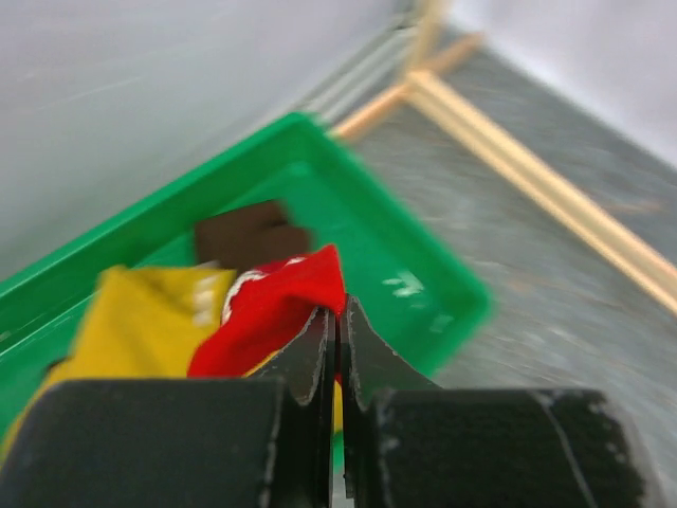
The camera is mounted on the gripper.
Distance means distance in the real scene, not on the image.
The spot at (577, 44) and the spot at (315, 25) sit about 31.7 cm from each other.
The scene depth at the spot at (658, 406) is 37.1 cm.
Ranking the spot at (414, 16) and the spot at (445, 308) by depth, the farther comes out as the spot at (414, 16).
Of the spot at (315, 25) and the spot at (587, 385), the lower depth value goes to the spot at (587, 385).
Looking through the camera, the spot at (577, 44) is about 49.6 cm away.
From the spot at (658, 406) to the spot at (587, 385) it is 6.7 cm.
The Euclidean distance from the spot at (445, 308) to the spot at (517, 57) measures 37.7 cm.
